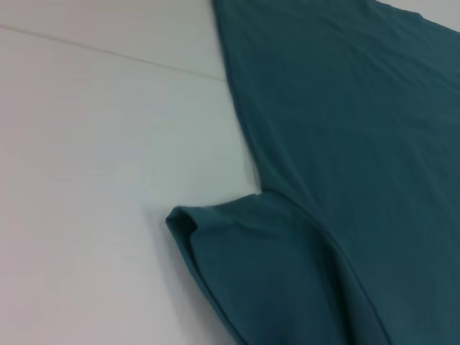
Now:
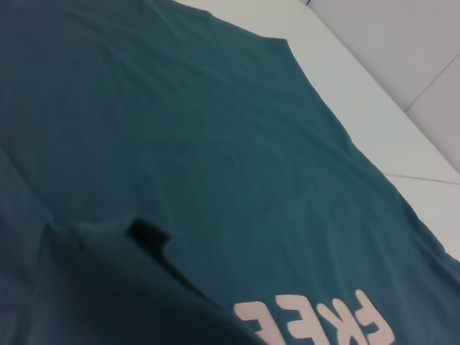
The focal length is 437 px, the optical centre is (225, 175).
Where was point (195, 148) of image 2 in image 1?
[438, 129]
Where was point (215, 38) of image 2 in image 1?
[431, 37]
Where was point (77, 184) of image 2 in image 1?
[364, 146]
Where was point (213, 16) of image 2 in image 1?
[423, 17]
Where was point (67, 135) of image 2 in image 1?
[346, 111]
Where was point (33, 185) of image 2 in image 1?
[338, 143]
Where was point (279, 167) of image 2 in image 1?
out of view
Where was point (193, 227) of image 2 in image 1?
[452, 190]
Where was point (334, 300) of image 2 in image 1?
out of view
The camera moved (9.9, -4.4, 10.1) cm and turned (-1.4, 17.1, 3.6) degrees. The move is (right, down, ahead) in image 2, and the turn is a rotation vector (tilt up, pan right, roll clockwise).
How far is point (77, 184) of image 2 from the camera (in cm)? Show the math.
Same point in image 1: (364, 146)
Lens distortion: small
Corrected for the turn = (364, 146) rotated by (1.4, -17.1, -3.6) degrees = (227, 132)
Disparity in x = 227 - 77 = 150 px
Pixels from centre = 227 - 225 = 2 px
Depth = (focal length * move right - pixels from centre * move ahead) / disparity = (437 * 9.9 - 2 * 10.1) / 150 = (4326.3 - 20.2) / 150 = 4306.1 / 150 = 28.7 cm
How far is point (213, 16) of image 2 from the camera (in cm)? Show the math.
Same point in image 1: (423, 17)
Lens distortion: small
Corrected for the turn = (423, 17) rotated by (1.4, -17.1, -3.6) degrees = (272, 10)
Disparity in x = 272 - 213 = 59 px
Pixels from centre = 272 - 225 = 47 px
Depth = (focal length * move right - pixels from centre * move ahead) / disparity = (437 * 9.9 - 47 * 10.1) / 59 = (4326.3 - 474.7) / 59 = 3851.6 / 59 = 65.3 cm
